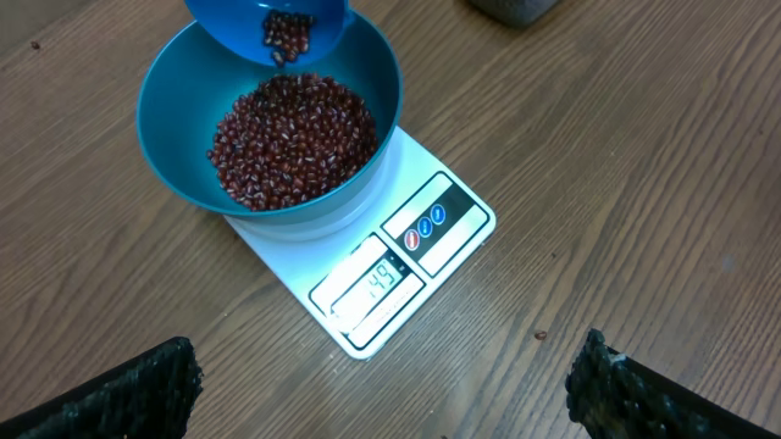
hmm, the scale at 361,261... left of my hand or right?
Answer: Left
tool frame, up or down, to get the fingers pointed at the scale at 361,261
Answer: Down
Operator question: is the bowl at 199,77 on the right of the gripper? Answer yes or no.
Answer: No
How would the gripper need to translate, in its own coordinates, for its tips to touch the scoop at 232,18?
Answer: Left 110 mm, then up 78 mm, then forward 234 mm
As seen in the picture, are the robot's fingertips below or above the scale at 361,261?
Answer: Below
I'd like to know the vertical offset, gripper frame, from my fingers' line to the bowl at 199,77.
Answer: Up 40 mm
